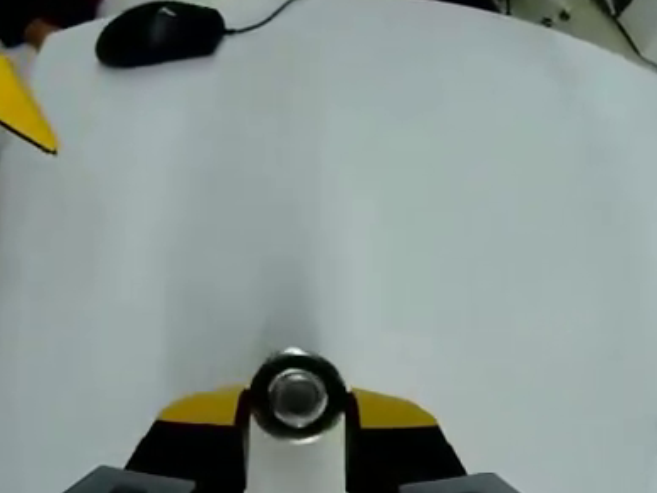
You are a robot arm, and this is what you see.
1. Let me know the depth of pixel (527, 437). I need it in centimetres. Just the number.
19.0
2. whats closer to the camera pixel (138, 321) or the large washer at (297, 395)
large washer at (297, 395)
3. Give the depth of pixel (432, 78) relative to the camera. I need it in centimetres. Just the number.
26.1
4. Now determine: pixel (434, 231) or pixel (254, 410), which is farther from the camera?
pixel (434, 231)
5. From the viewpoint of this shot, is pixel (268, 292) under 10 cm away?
no
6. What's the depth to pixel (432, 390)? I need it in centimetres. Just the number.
19.3
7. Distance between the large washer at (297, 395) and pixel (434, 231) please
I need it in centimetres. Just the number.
14.0
